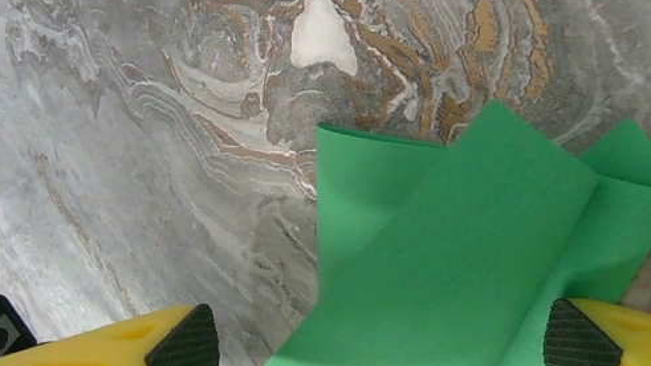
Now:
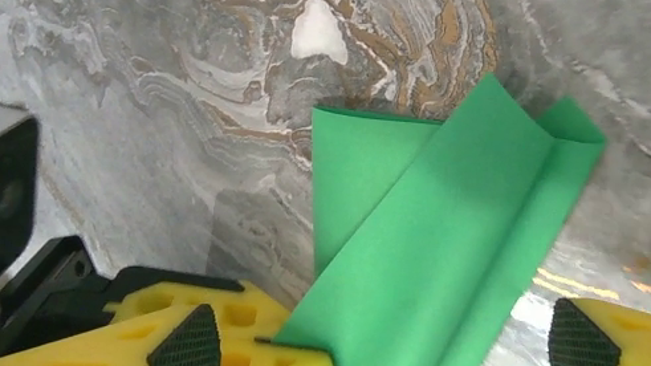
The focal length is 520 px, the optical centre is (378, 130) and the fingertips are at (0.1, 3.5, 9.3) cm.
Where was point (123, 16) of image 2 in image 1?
[112, 18]
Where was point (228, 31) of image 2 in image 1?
[220, 34]
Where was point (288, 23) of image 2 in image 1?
[286, 24]
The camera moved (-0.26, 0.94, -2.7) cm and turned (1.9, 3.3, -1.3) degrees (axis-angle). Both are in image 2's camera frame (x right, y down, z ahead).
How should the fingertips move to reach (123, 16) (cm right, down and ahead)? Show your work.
Match in image 1: (112, 18)
Lens distortion: small
Corrected for the turn = (112, 18) rotated by (-1.9, -3.3, 1.3) degrees = (78, 26)
Shift in x = 78 - 123 = -45 px
Pixels from centre = 78 - 378 = -300 px
Depth = (focal length · move right - pixels from centre · move ahead) / shift = (520 · (-0.26) - (-300) · (-2.7)) / (-45) = (-135.2 - 810) / (-45) = -945.2 / (-45) = 21.0 cm
Right of the camera = (x - centre x) · depth / focal length = (123 - 378) · 21.0 / 520 = -10.3 cm
Down from the camera = (y - centre y) · depth / focal length = (16 - 130) · 21.0 / 520 = -4.6 cm
Offset = (right, down, depth) - fingertips = (-10.3, -4.6, 21.0) - (0.1, 3.5, 9.3) = (-10.4, -8.1, 11.7) cm
Between the fingers? no
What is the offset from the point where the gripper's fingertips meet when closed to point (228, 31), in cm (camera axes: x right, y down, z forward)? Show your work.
Match in image 1: (220, 34)
Lens distortion: small
Corrected for the turn = (220, 34) rotated by (-1.9, -3.3, 1.3) degrees = (190, 46)
Shift in x = 190 - 228 = -38 px
Pixels from centre = 190 - 378 = -188 px
Depth = (focal length · move right - pixels from centre · move ahead) / shift = (520 · (-0.26) - (-188) · (-2.7)) / (-38) = (-135.2 - 507.6) / (-38) = -642.8 / (-38) = 16.9 cm
Right of the camera = (x - centre x) · depth / focal length = (228 - 378) · 16.9 / 520 = -4.9 cm
Down from the camera = (y - centre y) · depth / focal length = (31 - 130) · 16.9 / 520 = -3.2 cm
Offset = (right, down, depth) - fingertips = (-4.9, -3.2, 16.9) - (0.1, 3.5, 9.3) = (-5.0, -6.7, 7.6) cm
Between the fingers? no
